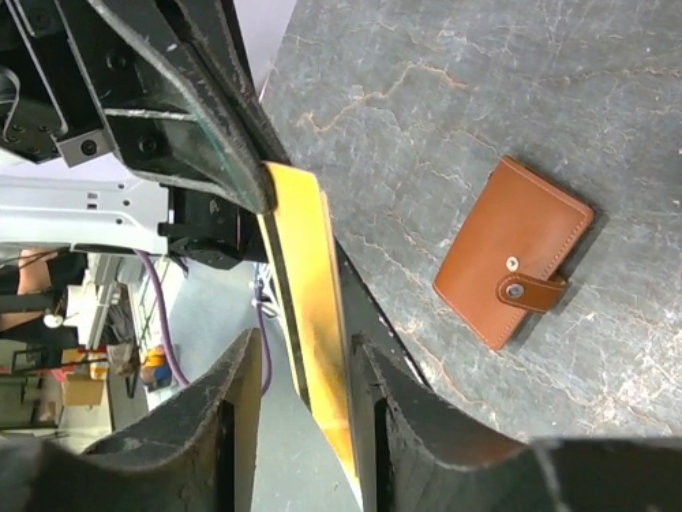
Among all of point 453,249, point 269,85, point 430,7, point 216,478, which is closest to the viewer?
point 216,478

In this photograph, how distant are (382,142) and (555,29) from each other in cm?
17.3

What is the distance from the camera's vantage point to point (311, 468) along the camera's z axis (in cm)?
50.9

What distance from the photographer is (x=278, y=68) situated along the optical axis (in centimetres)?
68.8

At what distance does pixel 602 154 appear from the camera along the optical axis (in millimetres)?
316

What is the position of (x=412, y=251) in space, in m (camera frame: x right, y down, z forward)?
(0.058, -0.003, 0.438)

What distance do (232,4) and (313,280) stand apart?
0.386 feet

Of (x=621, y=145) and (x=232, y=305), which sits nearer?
(x=621, y=145)

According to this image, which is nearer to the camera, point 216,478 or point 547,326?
point 216,478

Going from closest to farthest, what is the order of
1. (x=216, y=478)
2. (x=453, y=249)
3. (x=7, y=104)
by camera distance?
(x=216, y=478) < (x=7, y=104) < (x=453, y=249)

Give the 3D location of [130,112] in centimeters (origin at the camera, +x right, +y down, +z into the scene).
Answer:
(-7.1, -4.8, 17.7)

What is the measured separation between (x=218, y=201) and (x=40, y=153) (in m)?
0.201

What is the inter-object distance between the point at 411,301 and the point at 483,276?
0.086 meters

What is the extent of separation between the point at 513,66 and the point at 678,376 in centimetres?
22.4

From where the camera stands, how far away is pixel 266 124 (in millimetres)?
149

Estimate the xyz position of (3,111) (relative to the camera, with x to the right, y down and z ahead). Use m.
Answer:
(-0.181, -0.078, 0.278)

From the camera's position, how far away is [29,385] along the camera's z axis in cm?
430.8

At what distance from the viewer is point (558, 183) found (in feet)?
1.105

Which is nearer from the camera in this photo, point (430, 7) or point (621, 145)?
point (621, 145)

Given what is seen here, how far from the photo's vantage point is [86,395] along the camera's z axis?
4512 millimetres

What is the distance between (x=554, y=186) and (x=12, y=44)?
0.997 ft

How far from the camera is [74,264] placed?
4.426 feet

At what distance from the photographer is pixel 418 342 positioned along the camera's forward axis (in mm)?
419
